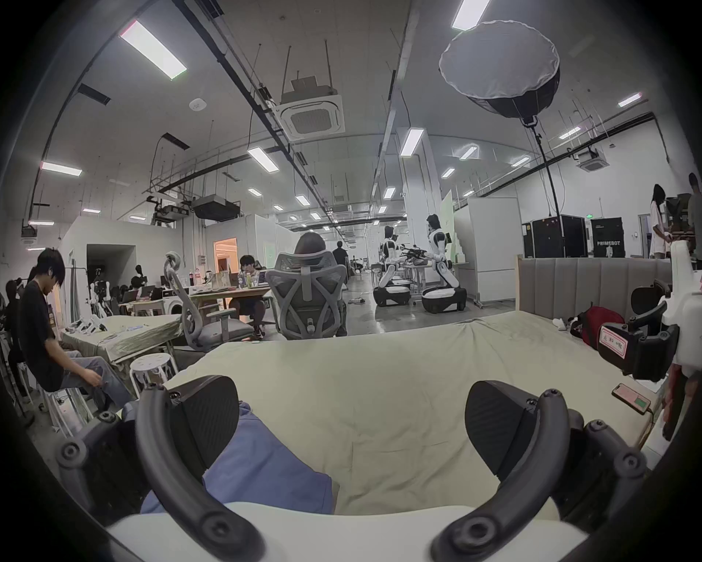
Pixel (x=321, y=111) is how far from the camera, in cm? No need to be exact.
243 centimeters
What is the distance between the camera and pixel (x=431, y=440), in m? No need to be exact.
0.36 meters
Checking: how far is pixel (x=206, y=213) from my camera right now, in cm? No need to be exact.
556 centimeters
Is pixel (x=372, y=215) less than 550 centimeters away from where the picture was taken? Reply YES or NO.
NO
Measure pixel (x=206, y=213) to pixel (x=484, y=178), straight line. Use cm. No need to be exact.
1021 centimeters
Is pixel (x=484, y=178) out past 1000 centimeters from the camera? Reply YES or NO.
NO
